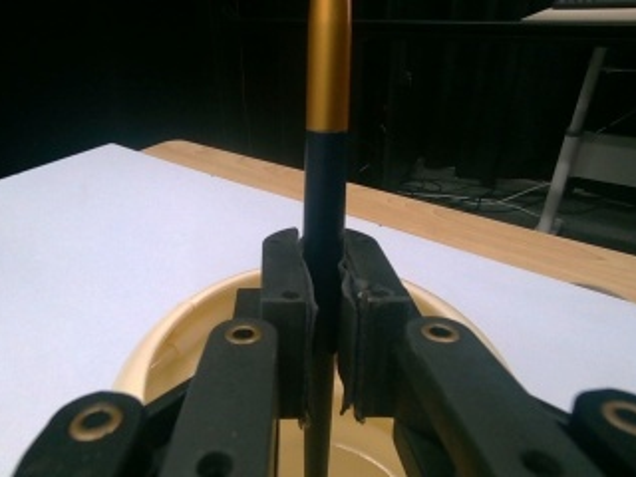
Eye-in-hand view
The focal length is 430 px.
Give a pixel on a single slim pen, and its distance along the optical axis in cm.
Answer:
[326, 199], 9.0 centimetres
Please determine whether the spot at [72, 110] is closer to the camera than the spot at [120, 158]. Return a boolean.
Answer:
false
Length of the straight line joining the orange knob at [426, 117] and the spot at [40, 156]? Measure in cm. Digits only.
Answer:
no orange knob in this image
How far into the scene is the spot at [44, 72], counting from the camera? Measure in cm. Digits only.
Answer:
95.8
